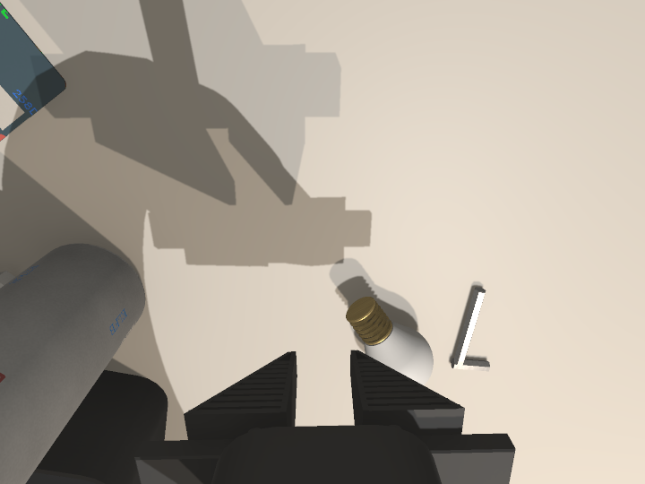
Estimate, in the real 3D scene, the distance from the bulb at column 391, row 341 to the can at column 58, row 345.
Options: 28 centimeters | 7 centimeters | 13 centimeters | 57 centimeters
13 centimeters

Depth to the bin at column 106, row 433, please.
Options: 20 centimeters | 4 centimeters | 9 centimeters
20 centimeters

Could you tell me how far apart the spot at pixel column 381, row 30 and the hex key at column 468, row 335 really are?
Options: 43 centimeters | 15 centimeters | 22 centimeters | 30 centimeters
15 centimeters

The bulb at column 391, row 341 and the can at column 58, row 345: which of them is farther from the lens?
Options: the bulb | the can
the bulb

How much further from the lens than the spot at pixel column 438, row 80 is the hex key at column 468, row 335?
Options: 7 centimeters | 5 centimeters | 10 centimeters | 3 centimeters
5 centimeters

I'd like to know how much farther the spot at pixel column 451, row 303 is than the spot at pixel column 356, row 90 from where the camera is.
Options: 3 centimeters | 4 centimeters | 7 centimeters
4 centimeters

